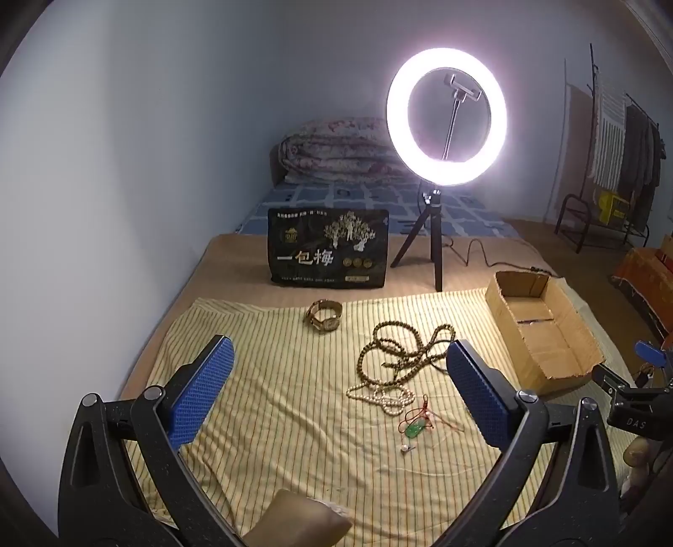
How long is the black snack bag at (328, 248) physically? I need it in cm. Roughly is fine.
~23 cm
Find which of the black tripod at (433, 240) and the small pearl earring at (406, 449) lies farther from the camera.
The black tripod
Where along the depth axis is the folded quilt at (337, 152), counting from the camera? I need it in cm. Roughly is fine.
~112 cm
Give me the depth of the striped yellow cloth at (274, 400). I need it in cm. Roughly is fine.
~30 cm
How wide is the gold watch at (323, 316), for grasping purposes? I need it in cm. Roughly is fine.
~6 cm
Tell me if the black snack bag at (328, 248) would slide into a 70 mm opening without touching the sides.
No
